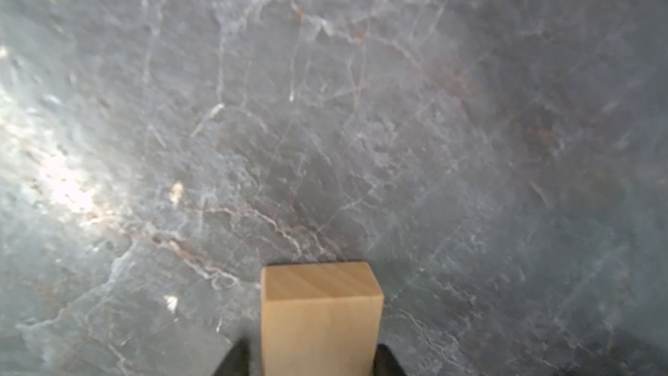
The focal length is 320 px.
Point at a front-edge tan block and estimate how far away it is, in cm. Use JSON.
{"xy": [320, 300], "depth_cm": 7.7}
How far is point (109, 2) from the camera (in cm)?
6.3
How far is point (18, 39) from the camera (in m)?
0.063
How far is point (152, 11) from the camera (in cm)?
6.5
